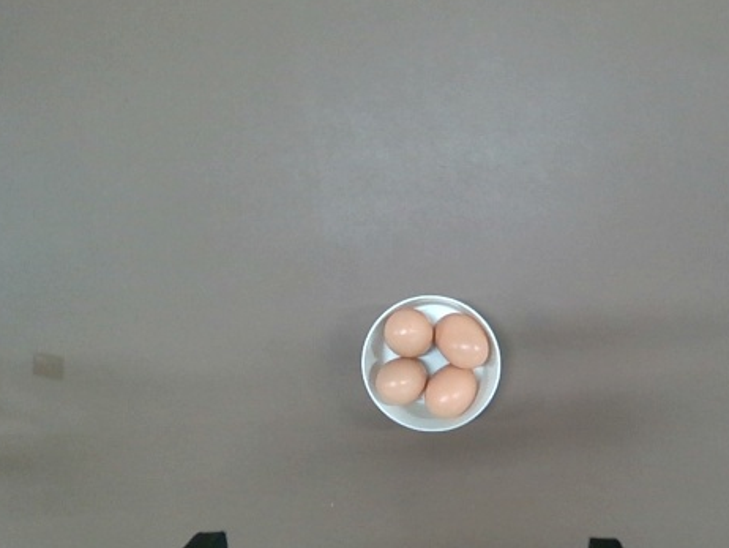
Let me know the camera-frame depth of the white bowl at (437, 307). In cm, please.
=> approximately 55.2 cm
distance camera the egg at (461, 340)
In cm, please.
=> approximately 51.9 cm
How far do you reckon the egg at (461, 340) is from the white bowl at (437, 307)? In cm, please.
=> approximately 4.9 cm
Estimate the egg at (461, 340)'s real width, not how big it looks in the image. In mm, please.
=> approximately 39 mm
